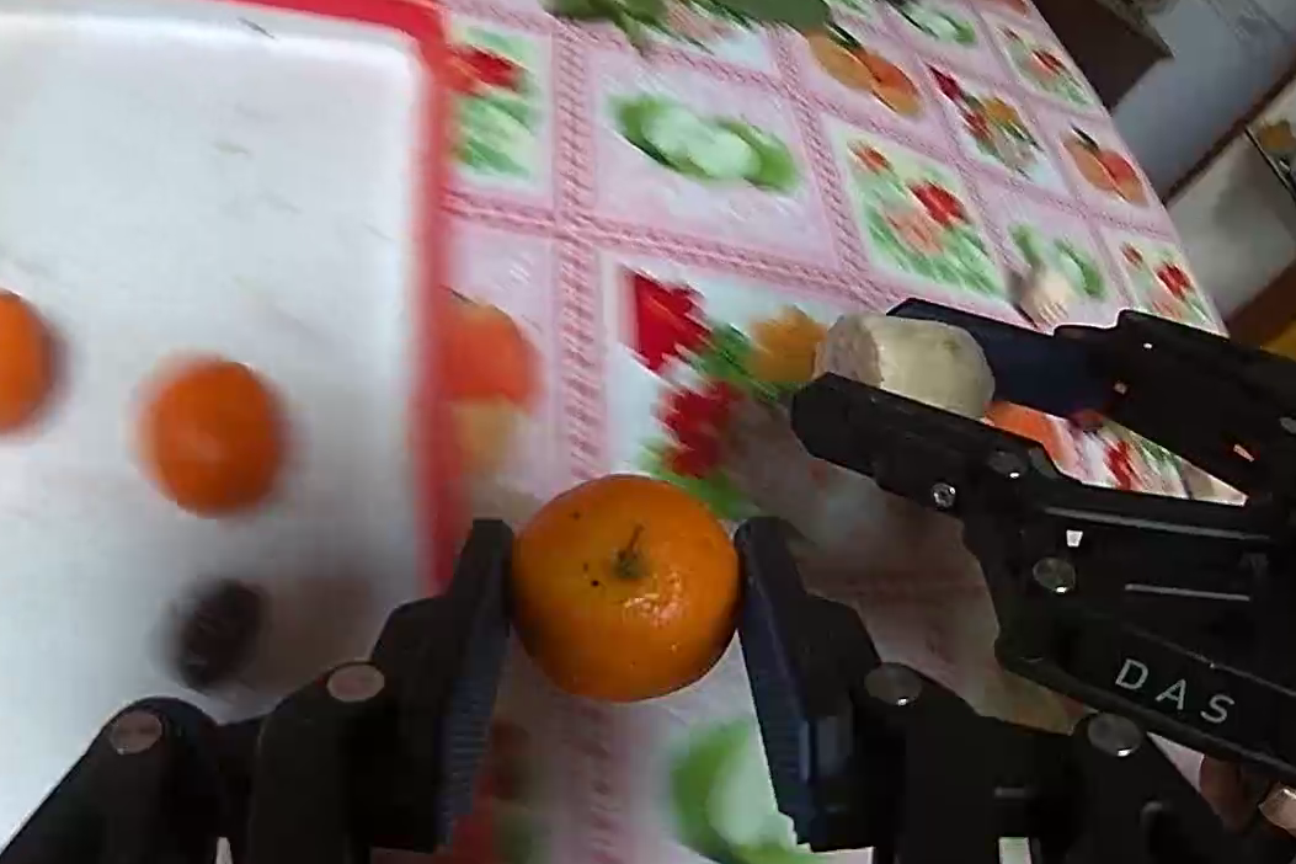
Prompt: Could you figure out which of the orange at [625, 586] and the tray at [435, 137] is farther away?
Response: tray

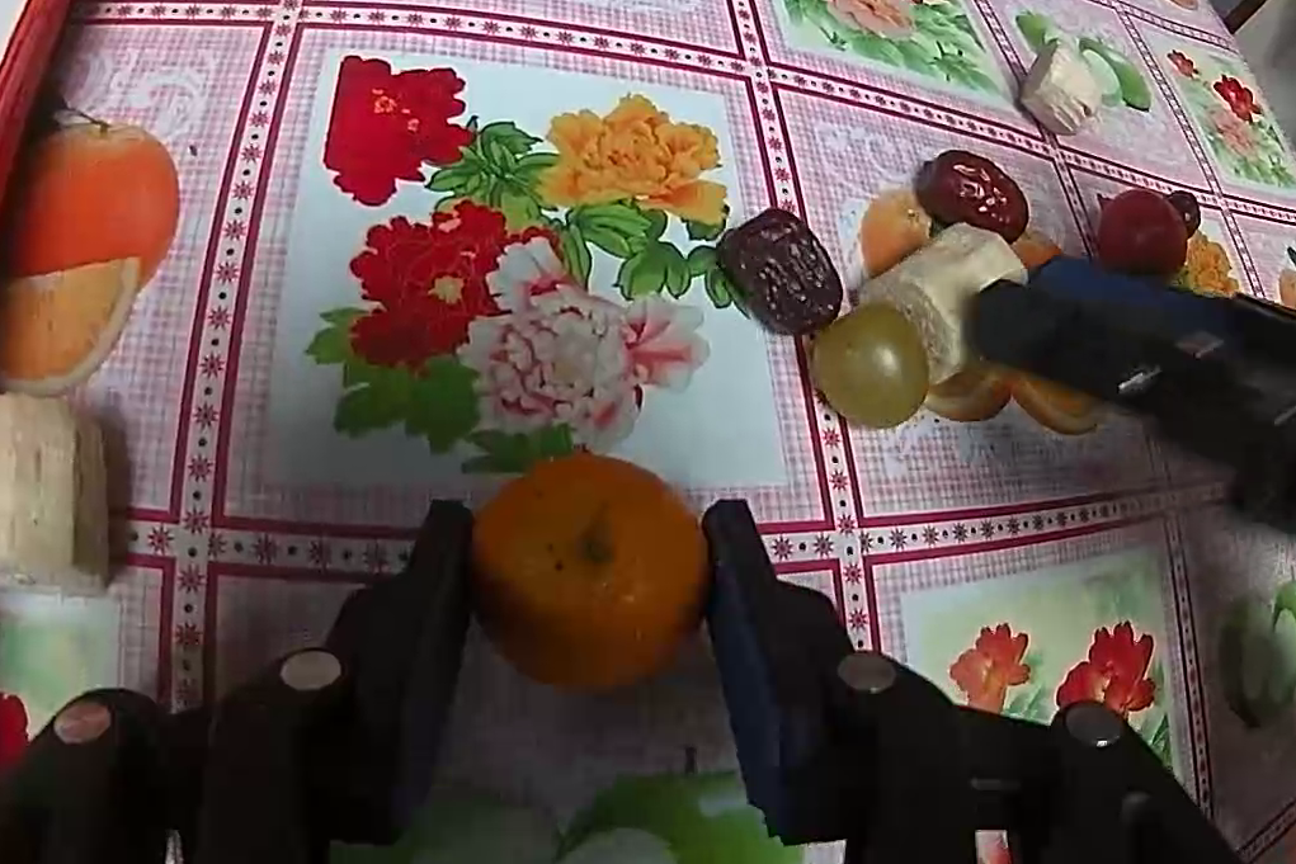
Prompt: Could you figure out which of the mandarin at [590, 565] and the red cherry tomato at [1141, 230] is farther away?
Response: red cherry tomato

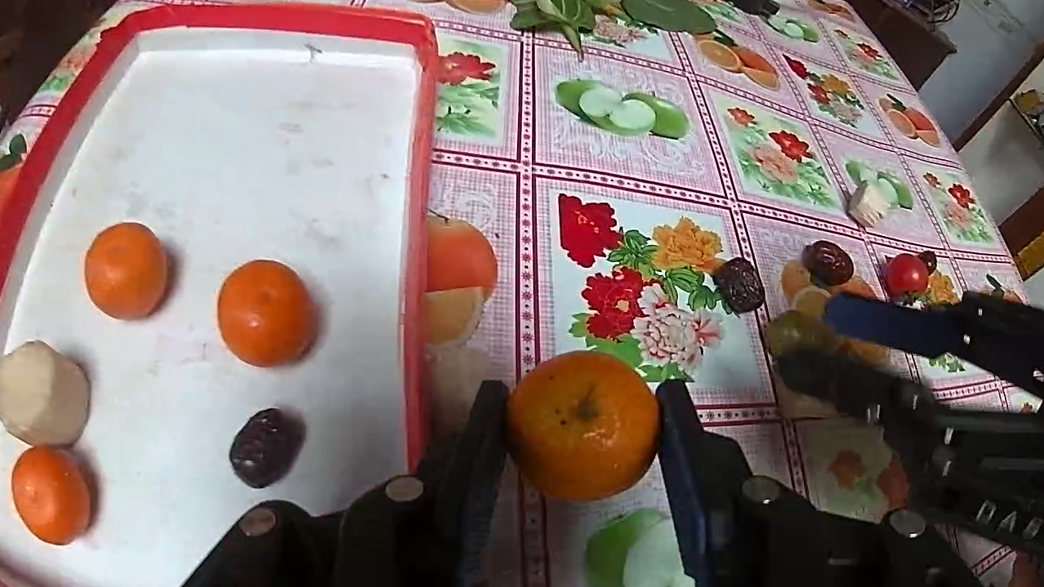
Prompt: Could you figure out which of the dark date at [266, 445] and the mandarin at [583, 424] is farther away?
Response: dark date

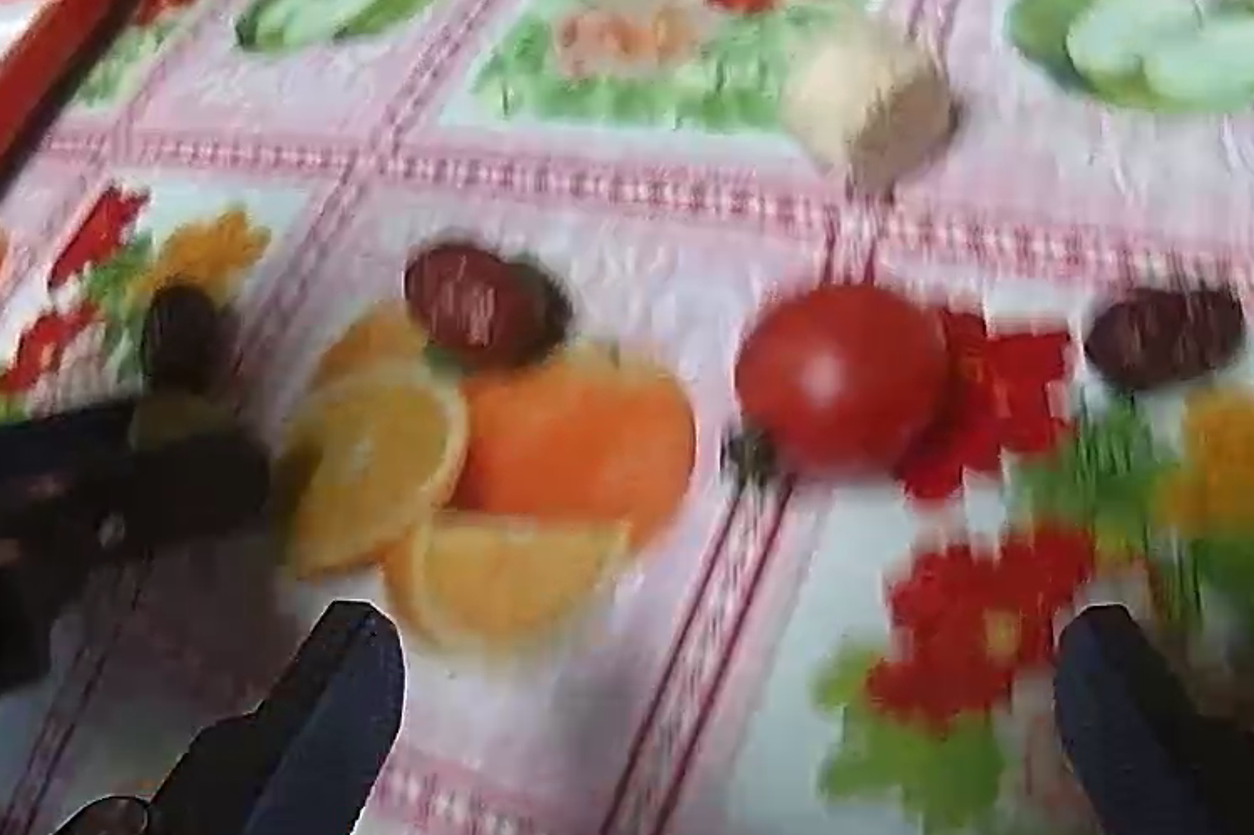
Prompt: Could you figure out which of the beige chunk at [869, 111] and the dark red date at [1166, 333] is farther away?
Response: beige chunk

